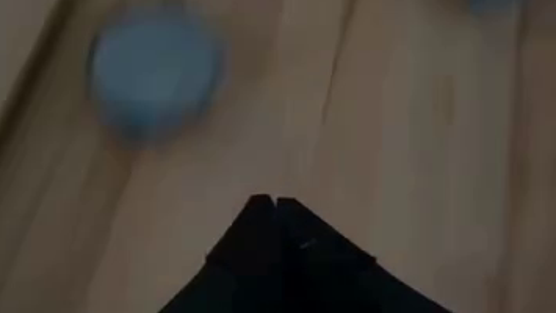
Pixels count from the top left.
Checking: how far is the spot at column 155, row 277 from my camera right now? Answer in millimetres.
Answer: I'd say 301 mm.
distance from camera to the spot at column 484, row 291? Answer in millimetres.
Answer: That's 333 mm.
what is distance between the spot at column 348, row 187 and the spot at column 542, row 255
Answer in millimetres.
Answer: Just about 134 mm.
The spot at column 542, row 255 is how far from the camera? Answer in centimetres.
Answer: That's 34.9 cm.
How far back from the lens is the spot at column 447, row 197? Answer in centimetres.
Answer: About 35.2 cm from the camera.
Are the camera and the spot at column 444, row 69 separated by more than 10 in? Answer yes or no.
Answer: yes
